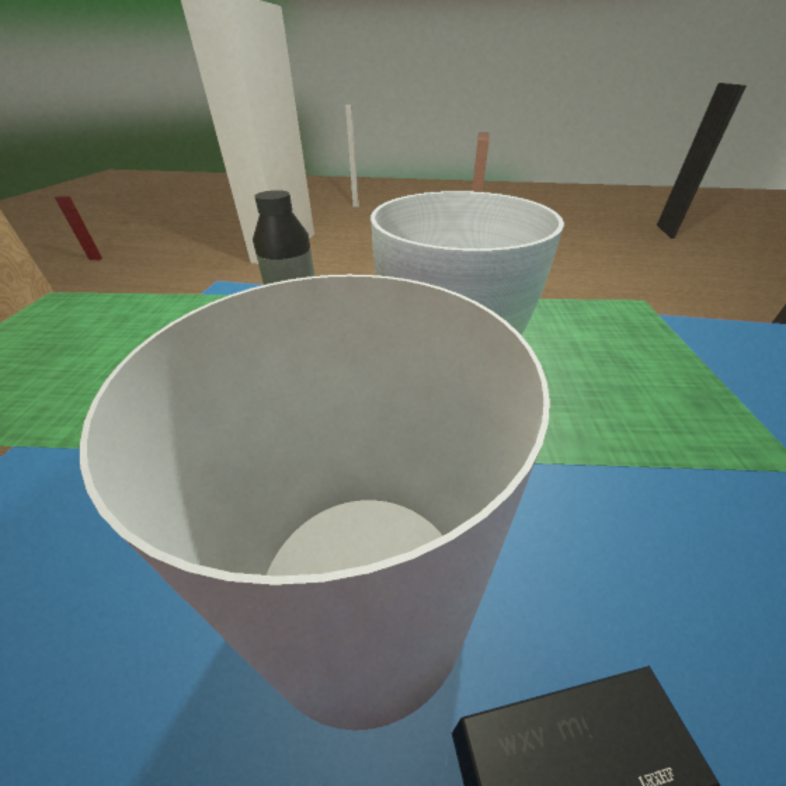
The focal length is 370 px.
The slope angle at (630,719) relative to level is 0 deg.
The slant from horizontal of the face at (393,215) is 89 deg.
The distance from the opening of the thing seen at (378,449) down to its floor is 14 cm.
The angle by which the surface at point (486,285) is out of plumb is 2 deg.
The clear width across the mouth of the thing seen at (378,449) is 10 cm.
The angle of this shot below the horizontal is 41 deg.
